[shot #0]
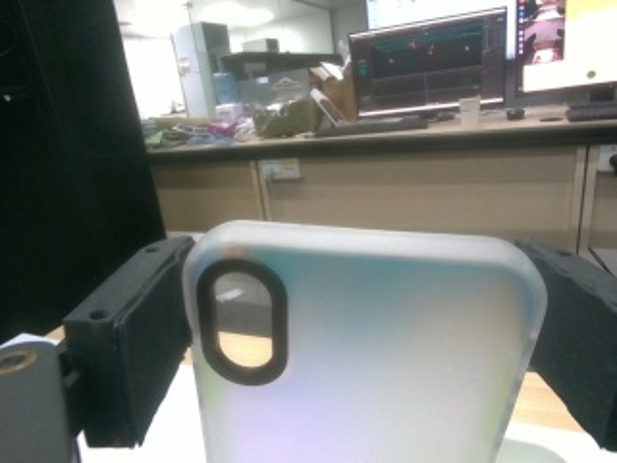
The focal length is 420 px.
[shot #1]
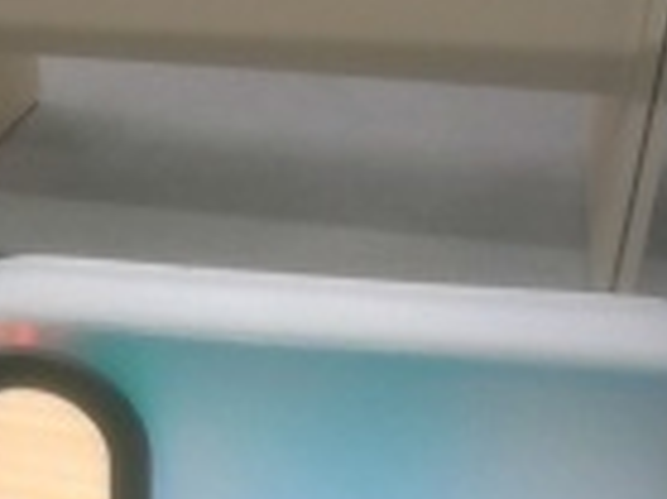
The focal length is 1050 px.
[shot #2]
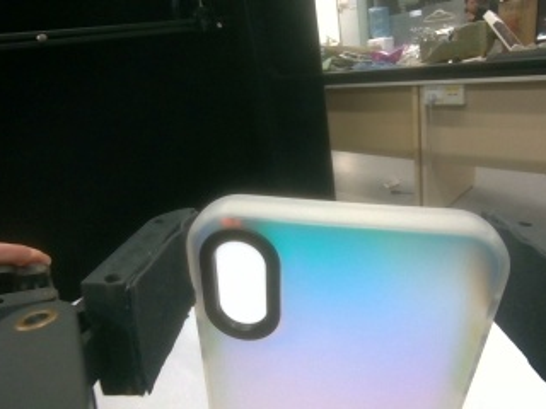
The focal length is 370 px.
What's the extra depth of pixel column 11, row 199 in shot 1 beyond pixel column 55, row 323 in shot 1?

around 1.79 meters

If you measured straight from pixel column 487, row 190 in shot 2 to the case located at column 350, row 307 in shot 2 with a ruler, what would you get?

around 2.28 meters

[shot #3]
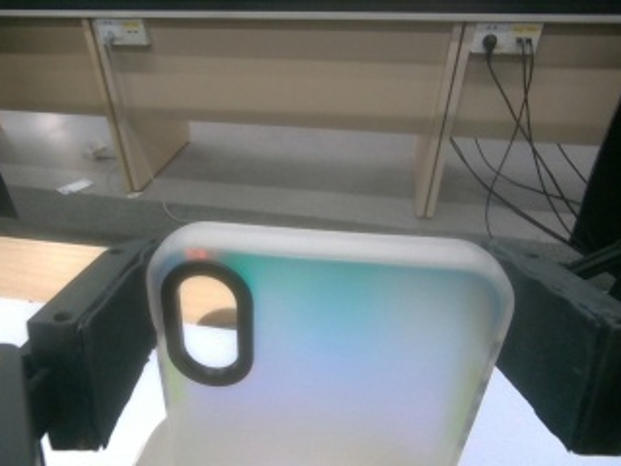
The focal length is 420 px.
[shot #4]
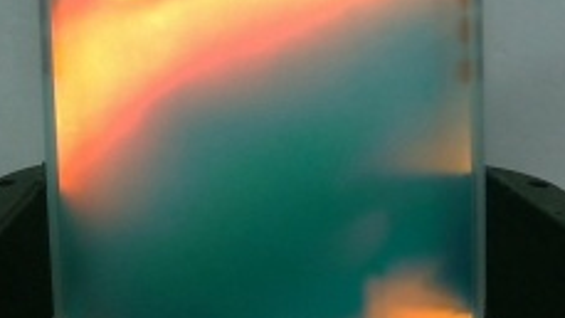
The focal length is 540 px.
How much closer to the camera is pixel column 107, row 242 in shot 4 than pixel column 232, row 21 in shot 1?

1.48 meters

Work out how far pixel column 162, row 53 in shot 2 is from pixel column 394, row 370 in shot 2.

around 1.38 meters

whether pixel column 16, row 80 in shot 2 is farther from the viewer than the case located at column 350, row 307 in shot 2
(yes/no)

yes

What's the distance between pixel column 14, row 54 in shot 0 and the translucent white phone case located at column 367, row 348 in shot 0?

around 1.58 meters

